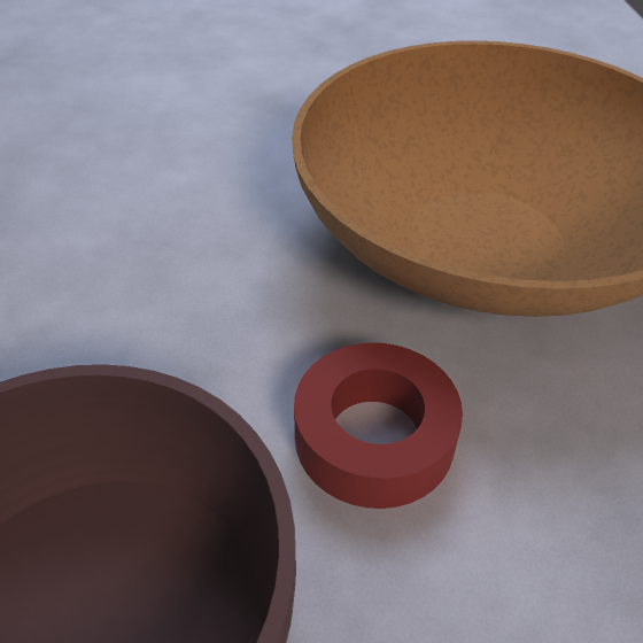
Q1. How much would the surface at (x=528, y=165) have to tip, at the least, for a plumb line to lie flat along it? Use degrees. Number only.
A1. 56

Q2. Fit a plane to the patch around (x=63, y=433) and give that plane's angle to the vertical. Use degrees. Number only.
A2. 7

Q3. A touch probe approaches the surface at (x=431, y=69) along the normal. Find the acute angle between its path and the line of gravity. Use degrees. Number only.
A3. 68

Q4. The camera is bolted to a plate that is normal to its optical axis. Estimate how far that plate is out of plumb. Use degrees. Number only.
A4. 46

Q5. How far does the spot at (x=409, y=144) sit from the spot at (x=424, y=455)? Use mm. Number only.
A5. 181

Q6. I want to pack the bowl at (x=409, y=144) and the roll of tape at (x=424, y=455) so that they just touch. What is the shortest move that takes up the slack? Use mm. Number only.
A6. 20

